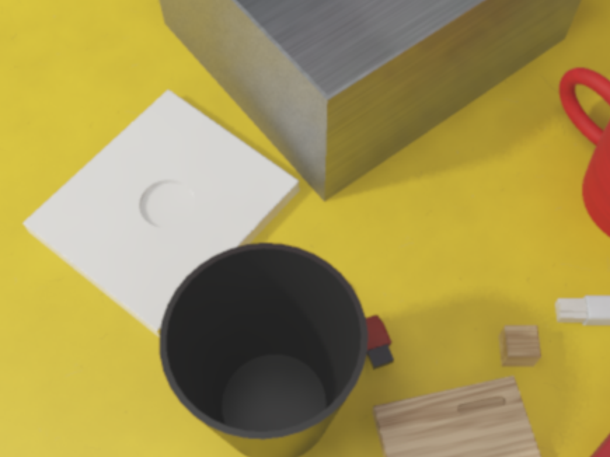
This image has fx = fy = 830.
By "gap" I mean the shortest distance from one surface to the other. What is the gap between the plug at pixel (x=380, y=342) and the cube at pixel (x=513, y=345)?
6.0 centimeters
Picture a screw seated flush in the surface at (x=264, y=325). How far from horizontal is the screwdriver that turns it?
7 deg
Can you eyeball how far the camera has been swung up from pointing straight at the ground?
28 deg
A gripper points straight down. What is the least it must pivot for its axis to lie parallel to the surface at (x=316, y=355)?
7 deg
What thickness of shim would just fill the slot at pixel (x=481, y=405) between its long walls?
0.6 centimeters
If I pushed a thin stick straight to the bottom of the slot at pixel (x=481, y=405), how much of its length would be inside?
0.3 centimeters
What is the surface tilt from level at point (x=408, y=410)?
0 deg
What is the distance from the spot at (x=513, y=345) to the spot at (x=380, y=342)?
7.1 centimeters
